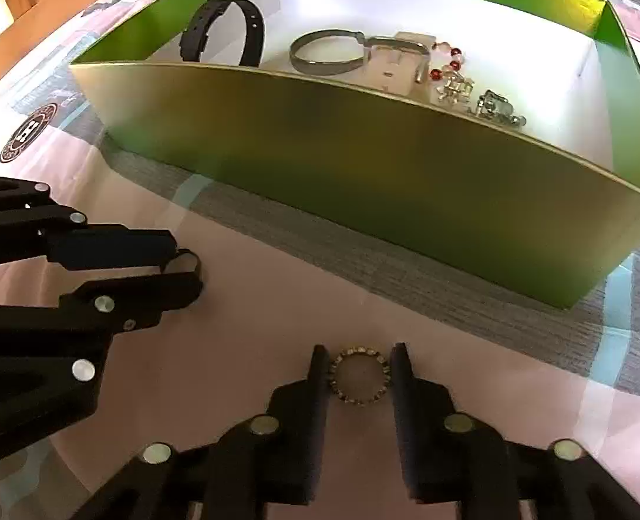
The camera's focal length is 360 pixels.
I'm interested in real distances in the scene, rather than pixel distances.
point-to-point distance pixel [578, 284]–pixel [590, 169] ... 5 cm.
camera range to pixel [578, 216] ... 8 cm.
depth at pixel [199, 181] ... 18 cm.
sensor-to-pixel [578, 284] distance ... 10 cm.
